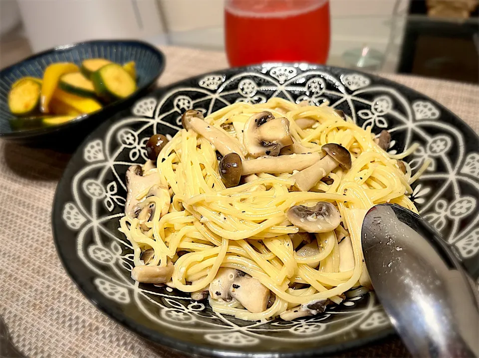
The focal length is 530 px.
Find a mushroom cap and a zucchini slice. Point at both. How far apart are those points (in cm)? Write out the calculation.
Mushroom cap: pixel (315, 217), depth ≈ 25.7 cm
Zucchini slice: pixel (113, 83), depth ≈ 37.6 cm
Offset across the image ≈ 15.2 cm
Depth offset = 37.6 − 25.7 = 11.9 cm
Total distance = √(offset across the image² + depth offset²) = √(15.2² + 11.9²) = 19.3 cm
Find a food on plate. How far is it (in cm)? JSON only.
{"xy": [262, 207], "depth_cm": 27.2}
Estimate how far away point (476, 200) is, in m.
0.254
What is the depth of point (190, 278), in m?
0.266
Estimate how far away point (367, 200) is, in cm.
27.5
